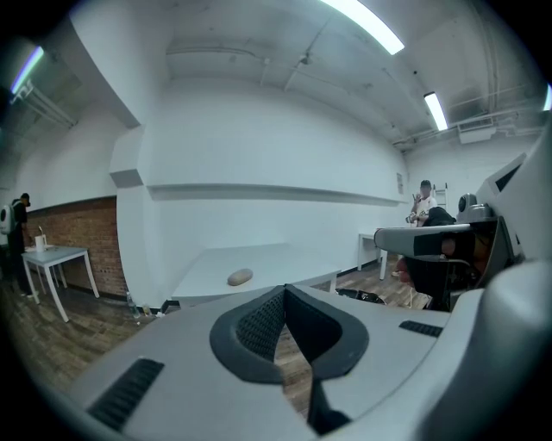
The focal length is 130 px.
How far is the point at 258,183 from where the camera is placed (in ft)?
5.063

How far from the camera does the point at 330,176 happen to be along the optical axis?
75.86 inches

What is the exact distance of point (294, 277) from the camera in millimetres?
788

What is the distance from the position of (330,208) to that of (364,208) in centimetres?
92.9

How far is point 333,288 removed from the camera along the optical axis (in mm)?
887

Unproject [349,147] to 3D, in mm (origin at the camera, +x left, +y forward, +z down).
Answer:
(-1284, 2095, -1357)

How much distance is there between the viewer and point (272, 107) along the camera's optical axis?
156.3cm

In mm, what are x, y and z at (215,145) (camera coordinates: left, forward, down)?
(785, 1345, -901)

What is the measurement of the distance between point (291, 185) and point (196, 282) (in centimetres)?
148.7

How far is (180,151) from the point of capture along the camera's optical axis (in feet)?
3.953

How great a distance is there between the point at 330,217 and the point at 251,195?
1328 mm

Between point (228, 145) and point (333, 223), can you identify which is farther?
point (333, 223)

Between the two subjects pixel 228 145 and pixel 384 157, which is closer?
pixel 228 145

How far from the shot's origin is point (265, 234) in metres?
1.744

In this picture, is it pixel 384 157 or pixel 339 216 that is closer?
pixel 339 216

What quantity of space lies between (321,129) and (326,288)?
2263mm

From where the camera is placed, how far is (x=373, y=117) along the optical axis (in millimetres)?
2024
